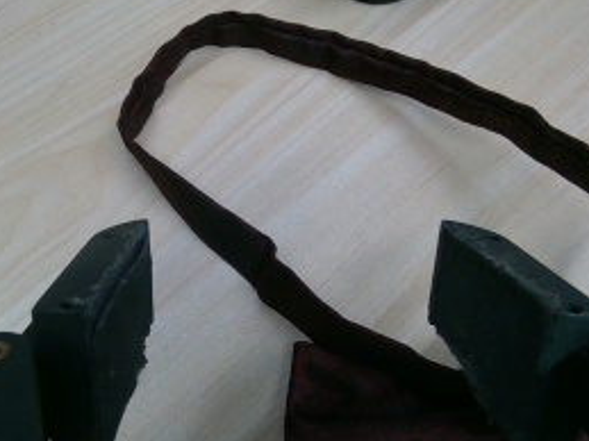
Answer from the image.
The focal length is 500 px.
Q1. What is the range offset of the point at 110,35 behind the point at 558,387?
A1. 4.8 in

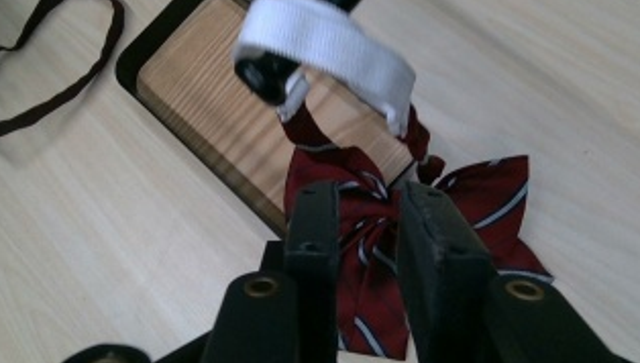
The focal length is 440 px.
Q2. What is the range offset of the point at 56,270 behind the point at 284,52?
A2. 8.6 in

